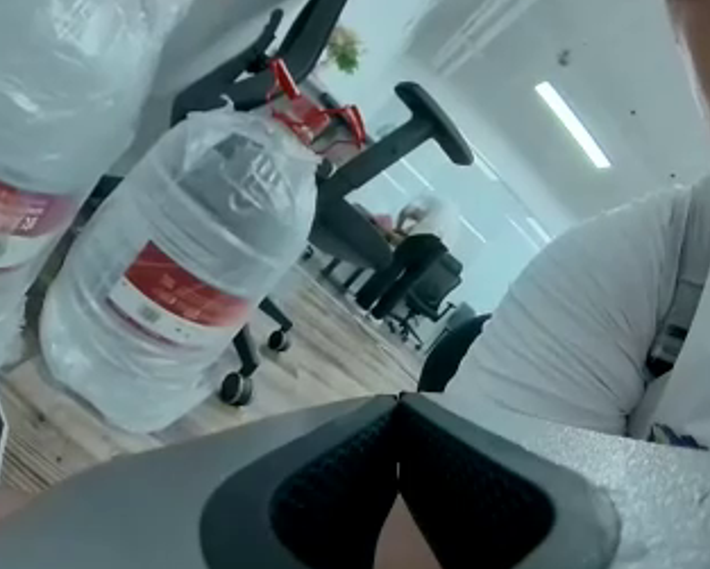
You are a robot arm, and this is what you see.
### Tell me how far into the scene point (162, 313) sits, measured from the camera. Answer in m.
Roughly 0.404 metres from the viewpoint.

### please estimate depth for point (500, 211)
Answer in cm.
Close to 424.3 centimetres.

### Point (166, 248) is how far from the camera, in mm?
382 millimetres, roughly.

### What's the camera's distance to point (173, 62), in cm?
The depth is 68.4 centimetres.

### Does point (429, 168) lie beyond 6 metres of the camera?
No

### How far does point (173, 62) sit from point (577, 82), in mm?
I get 4002 millimetres.

